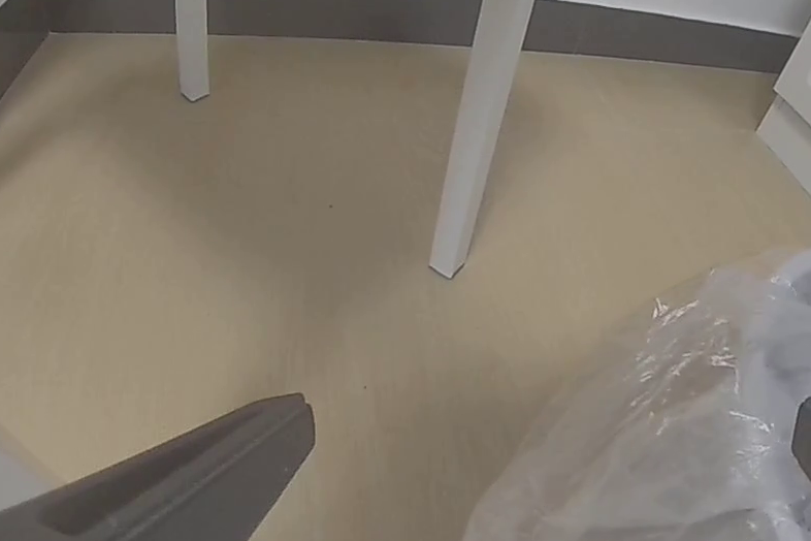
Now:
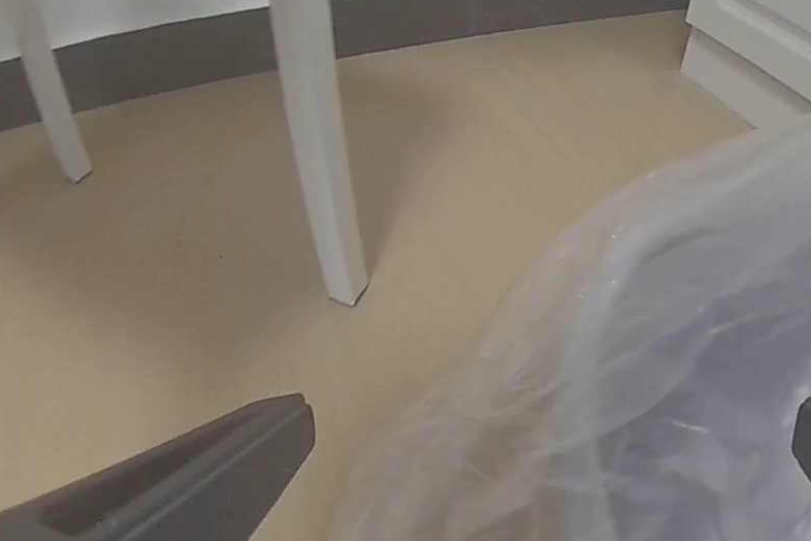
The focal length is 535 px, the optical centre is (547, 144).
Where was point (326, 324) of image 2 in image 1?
[423, 291]
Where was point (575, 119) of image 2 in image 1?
[659, 155]
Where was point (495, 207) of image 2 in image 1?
[582, 220]
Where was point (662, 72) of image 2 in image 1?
[739, 129]
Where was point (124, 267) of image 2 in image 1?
[234, 195]
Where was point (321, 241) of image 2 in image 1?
[443, 218]
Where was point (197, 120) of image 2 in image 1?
[315, 72]
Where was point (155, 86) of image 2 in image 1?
[277, 29]
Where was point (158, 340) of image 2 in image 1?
[263, 270]
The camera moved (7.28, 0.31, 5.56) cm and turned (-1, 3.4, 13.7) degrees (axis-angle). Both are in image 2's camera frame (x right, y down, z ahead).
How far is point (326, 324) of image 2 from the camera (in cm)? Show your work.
In image 1: (423, 291)
Lens distortion: too large to triangulate
Estimated depth ≈ 39.7 cm
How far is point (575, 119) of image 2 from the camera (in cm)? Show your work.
In image 1: (659, 155)
Lens distortion: small
With the camera's turn undone = (659, 155) rotated by (1, -3.4, -13.7) degrees = (625, 123)
Disparity in x = 625 - 575 = 50 px
Pixels from centre = 625 - 547 = 78 px
Depth = (focal length * move right - pixels from centre * move ahead) / disparity = (535 * 7.28 - 78 * 5.56) / 50 = (3894.8 - 433.68) / 50 = 3461.12 / 50 = 69.2 cm
